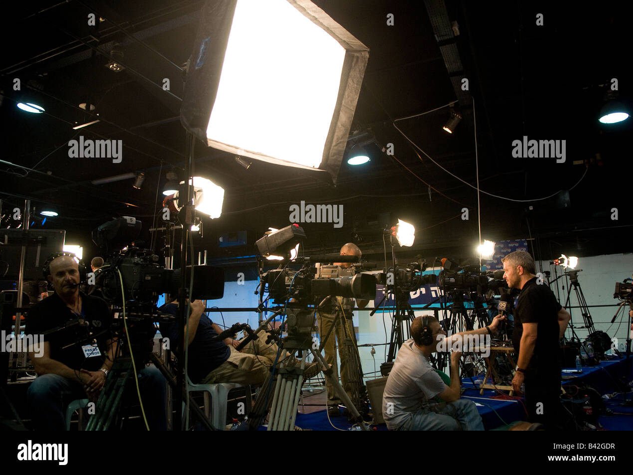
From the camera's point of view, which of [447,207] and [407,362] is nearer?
[407,362]

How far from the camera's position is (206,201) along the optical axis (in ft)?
9.12

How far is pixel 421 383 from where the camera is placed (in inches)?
95.4

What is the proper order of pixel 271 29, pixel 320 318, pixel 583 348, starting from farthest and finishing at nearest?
pixel 583 348 > pixel 320 318 > pixel 271 29

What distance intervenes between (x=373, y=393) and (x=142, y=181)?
16.1 ft

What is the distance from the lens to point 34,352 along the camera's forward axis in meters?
2.18

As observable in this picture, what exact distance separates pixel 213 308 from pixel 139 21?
2621mm

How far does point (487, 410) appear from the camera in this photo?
3160 millimetres

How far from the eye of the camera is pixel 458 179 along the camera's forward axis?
19.5ft

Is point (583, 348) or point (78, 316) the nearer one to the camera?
point (78, 316)

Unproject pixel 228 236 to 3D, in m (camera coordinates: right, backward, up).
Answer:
(-2.11, -8.96, 0.03)

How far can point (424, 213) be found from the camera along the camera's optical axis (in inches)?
290

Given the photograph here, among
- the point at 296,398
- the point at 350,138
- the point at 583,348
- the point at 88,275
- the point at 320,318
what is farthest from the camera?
the point at 583,348

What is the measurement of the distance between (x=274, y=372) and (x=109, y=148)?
4.85 m

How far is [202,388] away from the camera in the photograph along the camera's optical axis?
98.6 inches

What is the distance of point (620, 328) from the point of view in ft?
23.9

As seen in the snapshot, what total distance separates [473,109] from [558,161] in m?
2.55

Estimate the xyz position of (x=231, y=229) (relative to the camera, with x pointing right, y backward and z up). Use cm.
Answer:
(-199, -880, 20)

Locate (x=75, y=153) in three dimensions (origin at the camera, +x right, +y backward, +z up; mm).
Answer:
(-3500, -5440, 1214)

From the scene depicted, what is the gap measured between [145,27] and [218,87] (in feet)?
9.21

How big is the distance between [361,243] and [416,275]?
164 inches

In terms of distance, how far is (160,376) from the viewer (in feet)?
6.99

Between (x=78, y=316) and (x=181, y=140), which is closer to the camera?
(x=78, y=316)
